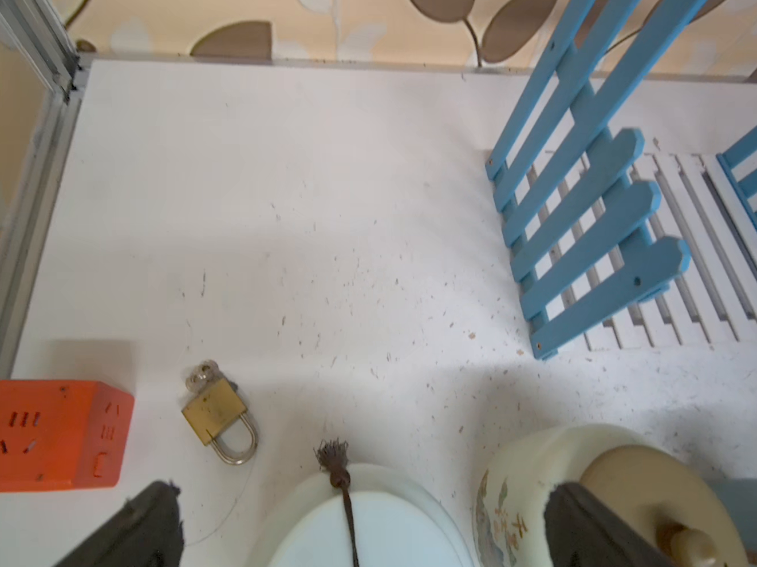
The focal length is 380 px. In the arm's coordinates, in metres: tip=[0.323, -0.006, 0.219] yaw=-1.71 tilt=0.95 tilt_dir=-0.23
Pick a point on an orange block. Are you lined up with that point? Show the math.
Orange block: pixel (53, 427)
Going straight down, the gripper lands at: (343, 498)
Gap right in the picture ≈ -0.167 m
Gap up in the picture ≈ 0.035 m
Picture right, in the arm's axes = (cos(yaw), sin(yaw)) = (cos(-1.71), sin(-1.71)) = (-0.139, -0.990)
Picture up, in the arm's axes = (-sin(yaw), cos(yaw)) = (0.990, -0.139)
Move = gap right · picture right + gap up · picture up = -0.167 · (-0.139, -0.990) + 0.035 · (0.990, -0.139) = (0.058, 0.160) m
Goal = tip + move = (0.323, -0.006) + (0.058, 0.160) = (0.381, 0.154) m
Length of the move = √(0.058² + 0.160²) = 0.170 m
Lined up (within 0.02 m)? 0.170 ≥ 0.02, so no
